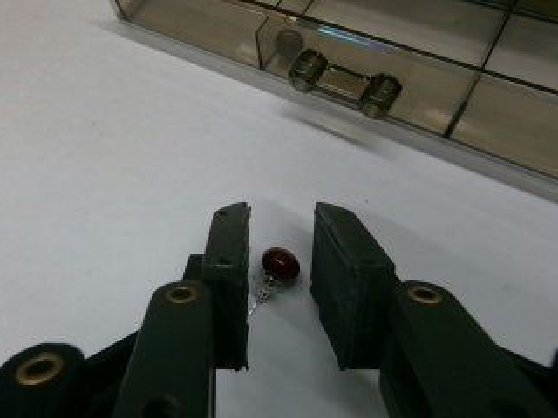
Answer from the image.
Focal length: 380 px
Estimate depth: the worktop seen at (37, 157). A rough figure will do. 14 centimetres
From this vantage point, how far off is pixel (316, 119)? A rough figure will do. 14 centimetres
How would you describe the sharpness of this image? The image is slightly soft and grainy, but the main objects are still easy to make out.
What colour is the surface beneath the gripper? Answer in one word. White
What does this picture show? Two dark gripper fingers are positioned on either side of a small object with a shiny dark red bead-like part on a white surface, with a transparent divided plastic box behind.
